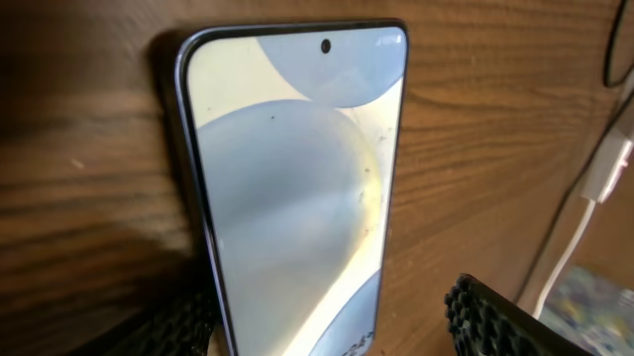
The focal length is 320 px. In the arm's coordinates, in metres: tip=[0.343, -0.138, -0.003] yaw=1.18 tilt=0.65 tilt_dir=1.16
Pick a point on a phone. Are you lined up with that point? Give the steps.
Phone: at (282, 92)
Where the gripper would land if it went straight down: (294, 271)
Error right in the image ~ 0.000 m
Error up in the image ~ 0.056 m
Image right, in the arm's axes = (cos(yaw), sin(yaw)) = (cos(1.18), sin(1.18)) = (0.381, 0.925)
Image up, in the arm's axes = (-sin(yaw), cos(yaw)) = (-0.925, 0.381)
Move = error right * image right + error up * image up = 0.000 * (0.381, 0.925) + 0.056 * (-0.925, 0.381) = (-0.052, 0.021) m
New position = tip + move = (0.343, -0.138) + (-0.052, 0.021) = (0.291, -0.117) m
Length of the move = sqrt((-0.052)**2 + 0.021**2) = 0.056 m
Lined up (within 0.02 m)? 0.056 >= 0.02, so no
